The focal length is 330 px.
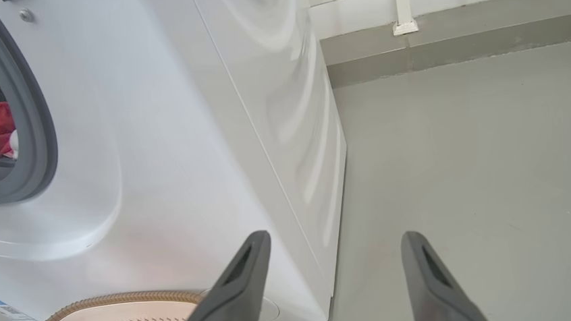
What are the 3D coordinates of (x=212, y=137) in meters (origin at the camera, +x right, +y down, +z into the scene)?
(-0.054, -0.016, 0.261)

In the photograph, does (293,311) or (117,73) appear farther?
(293,311)

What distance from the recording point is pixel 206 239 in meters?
0.344

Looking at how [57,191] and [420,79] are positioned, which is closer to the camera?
[57,191]

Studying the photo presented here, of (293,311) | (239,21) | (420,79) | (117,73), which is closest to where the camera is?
(117,73)

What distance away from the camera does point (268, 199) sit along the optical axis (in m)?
0.316

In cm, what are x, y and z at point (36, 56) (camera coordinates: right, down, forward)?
(-17.9, -7.4, 27.0)

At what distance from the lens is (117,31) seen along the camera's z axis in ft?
0.738

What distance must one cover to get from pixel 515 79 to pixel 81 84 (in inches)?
35.83

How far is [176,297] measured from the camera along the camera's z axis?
16.16 inches

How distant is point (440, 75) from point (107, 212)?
89.4 cm

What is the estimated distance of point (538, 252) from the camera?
42.5 cm

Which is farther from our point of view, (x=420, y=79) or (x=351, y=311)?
(x=420, y=79)

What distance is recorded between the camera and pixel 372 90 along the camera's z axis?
0.999m

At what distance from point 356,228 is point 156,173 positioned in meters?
0.388

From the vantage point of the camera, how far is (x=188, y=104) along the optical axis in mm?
247

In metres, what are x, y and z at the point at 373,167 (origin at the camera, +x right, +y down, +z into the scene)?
(0.188, 0.015, 0.706)

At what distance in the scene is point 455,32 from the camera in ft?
3.150

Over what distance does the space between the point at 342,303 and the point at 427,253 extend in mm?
425

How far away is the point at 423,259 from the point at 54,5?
9.90 inches

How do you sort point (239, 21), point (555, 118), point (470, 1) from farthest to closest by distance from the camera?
1. point (470, 1)
2. point (555, 118)
3. point (239, 21)

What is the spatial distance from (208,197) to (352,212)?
37.5 centimetres

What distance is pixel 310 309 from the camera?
407 mm
